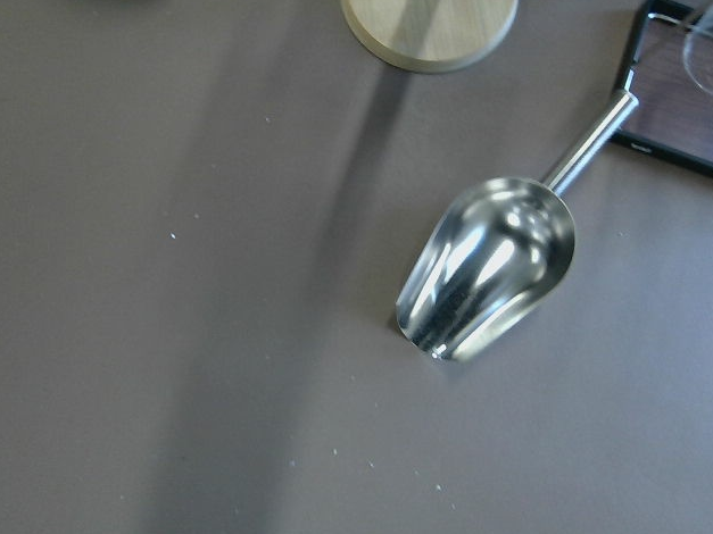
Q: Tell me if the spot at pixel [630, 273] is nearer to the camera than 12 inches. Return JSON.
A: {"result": false}
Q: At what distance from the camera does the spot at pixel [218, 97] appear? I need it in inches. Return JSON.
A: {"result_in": 16}
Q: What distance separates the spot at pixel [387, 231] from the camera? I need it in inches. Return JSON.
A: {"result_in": 16}
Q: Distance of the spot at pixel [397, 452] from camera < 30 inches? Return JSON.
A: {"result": true}
